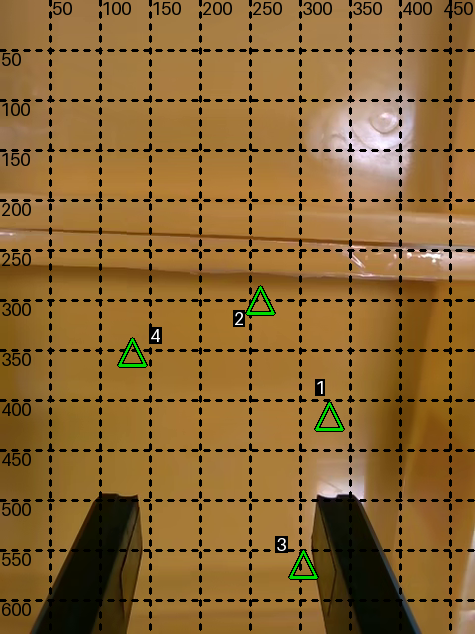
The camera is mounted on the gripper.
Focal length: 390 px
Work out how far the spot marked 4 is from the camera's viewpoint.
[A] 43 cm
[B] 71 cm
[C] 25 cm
[C] 25 cm
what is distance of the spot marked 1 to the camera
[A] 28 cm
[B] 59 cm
[A] 28 cm
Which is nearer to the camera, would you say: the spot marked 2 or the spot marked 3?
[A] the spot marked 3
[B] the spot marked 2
[B] the spot marked 2
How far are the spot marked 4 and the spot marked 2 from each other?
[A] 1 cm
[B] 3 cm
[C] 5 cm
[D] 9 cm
[D] 9 cm
